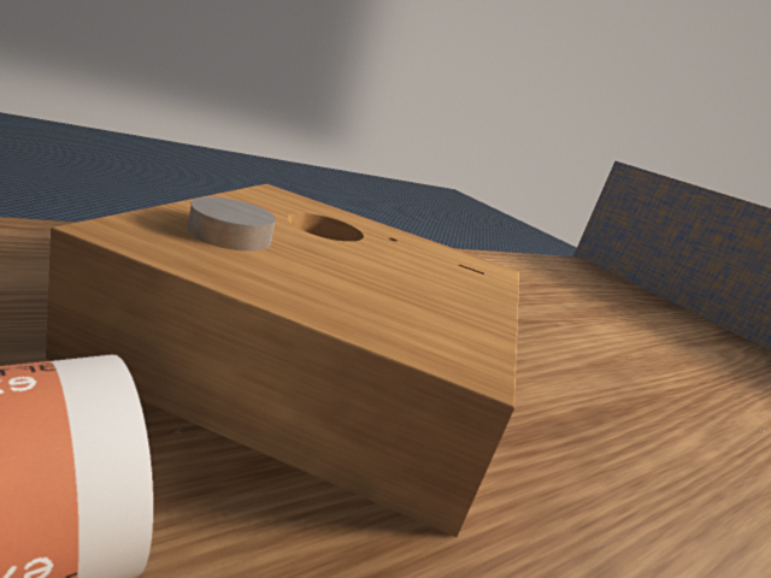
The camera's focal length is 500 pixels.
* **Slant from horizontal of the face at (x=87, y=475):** 50°
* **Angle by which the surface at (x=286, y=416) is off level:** 90°
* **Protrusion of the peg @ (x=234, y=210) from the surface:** 1.2 cm
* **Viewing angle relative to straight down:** 69°
